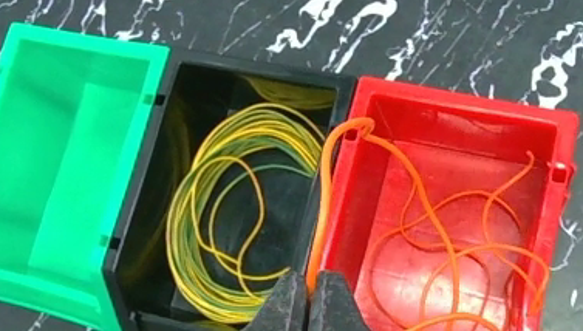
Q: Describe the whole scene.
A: Three open plastic bins, one green, one black and one red, sit side by side on a black surface with white marbling. The green bin looks empty, the black bin holds a coil of yellow and green wire, and the red bin holds loose orange wire. Dark gripper fingers reach in from the bottom edge, next to a strand of orange wire hanging over the side of the red bin.
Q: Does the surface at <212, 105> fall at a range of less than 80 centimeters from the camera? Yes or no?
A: Yes
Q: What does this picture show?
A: It shows a gripper above a row of colored plastic bins, two of which contain wires, on a marbled surface.
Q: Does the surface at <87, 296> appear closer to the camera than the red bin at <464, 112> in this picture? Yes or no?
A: No
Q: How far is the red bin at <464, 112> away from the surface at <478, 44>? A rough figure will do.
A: 11 centimeters
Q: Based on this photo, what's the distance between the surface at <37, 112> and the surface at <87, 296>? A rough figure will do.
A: 14 centimeters
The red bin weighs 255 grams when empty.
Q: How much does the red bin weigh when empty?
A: The red bin weighs 255 grams when empty.
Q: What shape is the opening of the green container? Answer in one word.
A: Rectangular
